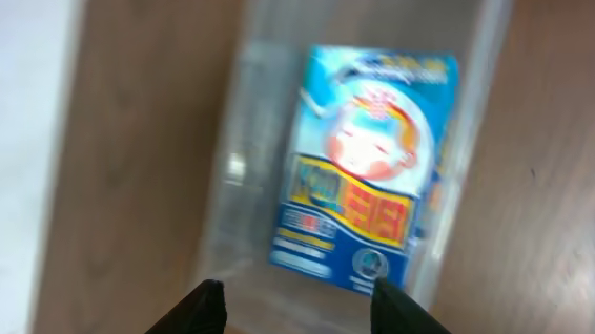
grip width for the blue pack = 10.3 centimeters.
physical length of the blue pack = 16.9 centimeters.
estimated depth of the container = 29.5 centimeters.
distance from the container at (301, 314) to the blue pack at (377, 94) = 19.4 centimeters.
